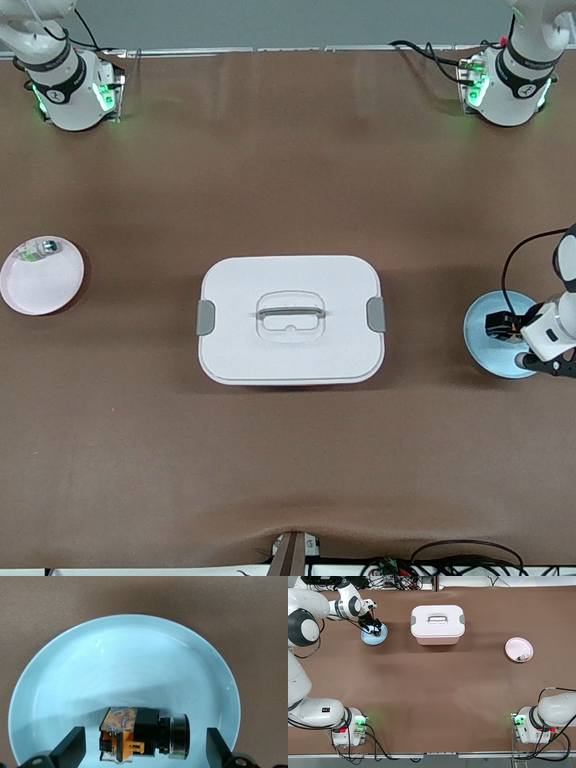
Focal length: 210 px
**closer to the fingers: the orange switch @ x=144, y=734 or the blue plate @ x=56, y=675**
The orange switch.

